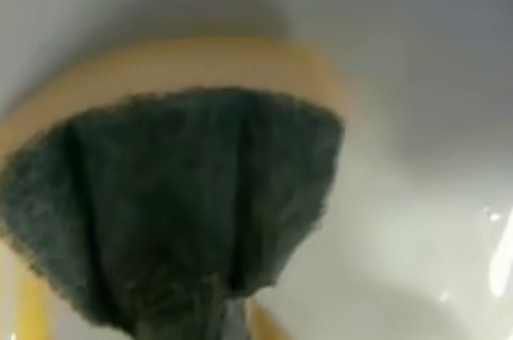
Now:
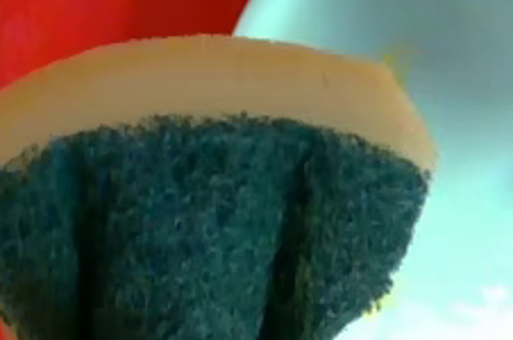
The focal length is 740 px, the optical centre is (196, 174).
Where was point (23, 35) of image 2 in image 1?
out of view
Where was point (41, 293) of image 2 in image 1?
on the gripper
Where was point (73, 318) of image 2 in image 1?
on the gripper
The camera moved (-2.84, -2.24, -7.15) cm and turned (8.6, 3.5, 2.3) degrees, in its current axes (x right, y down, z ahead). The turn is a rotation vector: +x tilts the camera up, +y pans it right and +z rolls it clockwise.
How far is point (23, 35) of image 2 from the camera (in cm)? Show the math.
Match in image 1: out of view, so can't triangulate
Depth by eye ≈ 17.3 cm
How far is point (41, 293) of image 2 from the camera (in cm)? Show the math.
Match in image 1: it moves with the camera, so can't triangulate
Depth by eye ≈ 7.4 cm
